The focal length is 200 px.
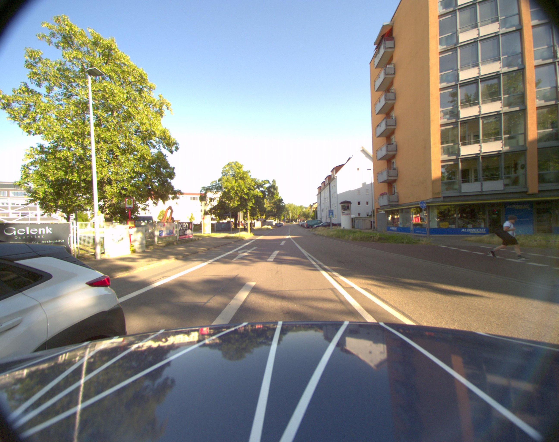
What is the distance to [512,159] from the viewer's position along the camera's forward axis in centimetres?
1448

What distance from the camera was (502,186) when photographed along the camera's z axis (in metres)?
13.7

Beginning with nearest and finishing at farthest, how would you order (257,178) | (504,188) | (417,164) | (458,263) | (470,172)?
(458,263) → (504,188) → (470,172) → (417,164) → (257,178)

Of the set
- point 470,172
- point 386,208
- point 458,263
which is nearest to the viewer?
point 458,263

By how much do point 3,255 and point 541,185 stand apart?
90.7ft

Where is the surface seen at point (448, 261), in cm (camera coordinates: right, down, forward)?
(696, 156, 813)

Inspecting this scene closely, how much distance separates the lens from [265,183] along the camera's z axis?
24.9m

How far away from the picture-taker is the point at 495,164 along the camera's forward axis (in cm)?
1487

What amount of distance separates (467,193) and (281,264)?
15.6 meters

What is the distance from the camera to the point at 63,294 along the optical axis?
158 centimetres

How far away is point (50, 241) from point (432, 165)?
22683mm

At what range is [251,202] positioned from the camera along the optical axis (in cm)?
2522

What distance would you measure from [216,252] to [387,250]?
33.3 ft

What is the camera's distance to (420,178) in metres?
17.6

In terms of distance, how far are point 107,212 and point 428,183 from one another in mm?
24310

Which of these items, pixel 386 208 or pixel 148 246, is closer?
pixel 148 246

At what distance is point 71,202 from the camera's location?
478 inches

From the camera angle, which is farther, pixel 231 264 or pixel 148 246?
pixel 148 246

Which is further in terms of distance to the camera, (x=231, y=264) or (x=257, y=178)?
(x=257, y=178)

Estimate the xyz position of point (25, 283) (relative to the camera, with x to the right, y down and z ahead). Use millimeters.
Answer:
(-1845, 436, 1419)

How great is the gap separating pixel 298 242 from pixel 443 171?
13.4 meters

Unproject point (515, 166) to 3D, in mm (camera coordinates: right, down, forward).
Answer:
(17062, -4068, 14252)

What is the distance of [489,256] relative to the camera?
812 centimetres
